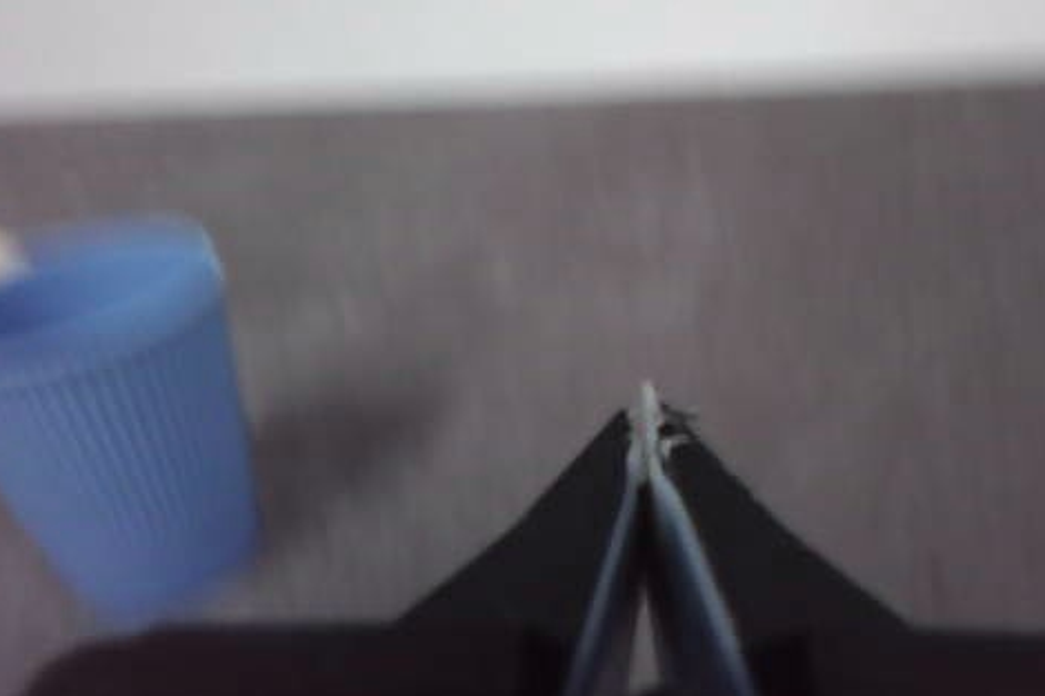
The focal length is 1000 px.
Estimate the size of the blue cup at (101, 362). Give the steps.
Real size ≈ 11.4 cm
Opposite edges: (27, 254), (239, 562)
Apparent size = √((239 − 27)² + (562 − 254)²) = 374 px
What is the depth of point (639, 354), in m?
0.430
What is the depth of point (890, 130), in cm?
63.8
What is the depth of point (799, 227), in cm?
52.4
